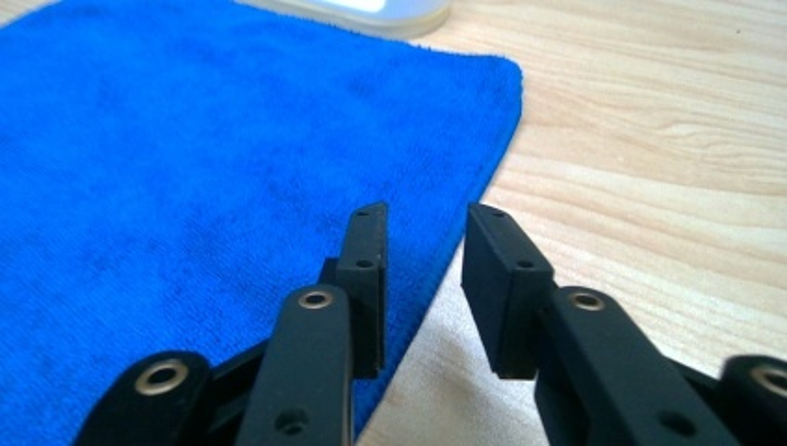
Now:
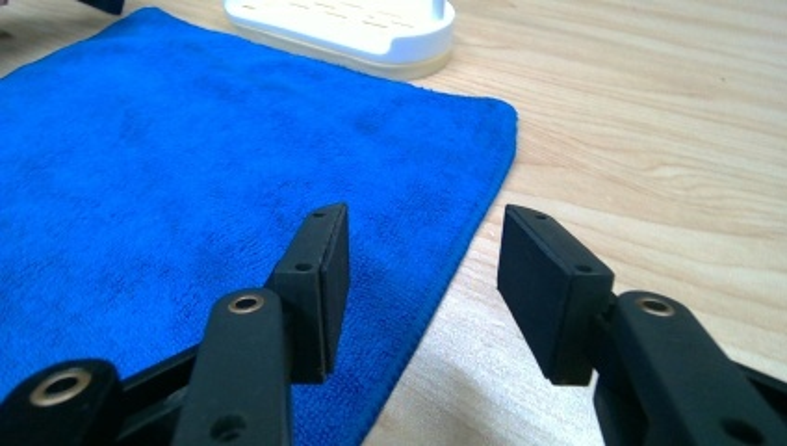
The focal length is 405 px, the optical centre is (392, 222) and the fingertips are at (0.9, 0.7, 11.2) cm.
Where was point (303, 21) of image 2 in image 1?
out of view
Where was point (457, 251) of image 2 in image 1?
[463, 217]
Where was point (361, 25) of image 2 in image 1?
out of view
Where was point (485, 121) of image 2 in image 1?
[488, 80]
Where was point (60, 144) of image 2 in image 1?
[32, 114]
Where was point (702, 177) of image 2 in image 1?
[718, 134]
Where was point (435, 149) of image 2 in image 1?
[435, 111]
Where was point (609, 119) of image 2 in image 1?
[619, 76]
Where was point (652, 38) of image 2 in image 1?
out of view
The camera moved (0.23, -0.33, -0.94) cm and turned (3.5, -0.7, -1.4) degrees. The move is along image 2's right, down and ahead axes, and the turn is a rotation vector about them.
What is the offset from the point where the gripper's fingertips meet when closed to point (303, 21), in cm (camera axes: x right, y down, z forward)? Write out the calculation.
In image 1: out of view, so can't triangulate
Depth by eye ≈ 25.4 cm
Right of the camera = (x − centre x) × depth ÷ focal length = (303 − 392) × 25.4 ÷ 405 = -5.6 cm
Down from the camera = (y − centre y) × depth ÷ focal length = (21 − 222) × 25.4 ÷ 405 = -12.6 cm
Offset = (right, down, depth) − fingertips = (-5.6, -12.6, 25.4) − (0.9, 0.7, 11.2) = (-6.5, -13.3, 14.2) cm
Is that point where the fingertips would close? no
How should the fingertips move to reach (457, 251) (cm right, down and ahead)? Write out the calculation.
In image 1: (463, 217)
Lens distortion: small
With the camera's turn undone = (463, 217) rotated by (-3.5, 0.7, 1.4) degrees = (468, 244)
Disparity in x = 468 − 457 = 11 px
Pixels from centre = 468 − 392 = 76 px
Depth = (focal length × move right − pixels from centre × move ahead) ÷ disparity = (405 × 0.23 − 76 × (-0.94)) ÷ 11 = (93.15 − (-71.44)) ÷ 11 = 164.59 ÷ 11 = 15.0 cm
Right of the camera = (x − centre x) × depth ÷ focal length = (457 − 392) × 15.0 ÷ 405 = 2.4 cm
Down from the camera = (y − centre y) × depth ÷ focal length = (251 − 222) × 15.0 ÷ 405 = 1.1 cm
Offset = (right, down, depth) − fingertips = (2.4, 1.1, 15.0) − (0.9, 0.7, 11.2) = (1.5, 0.4, 3.8) cm
Is that point where the fingertips would close? no
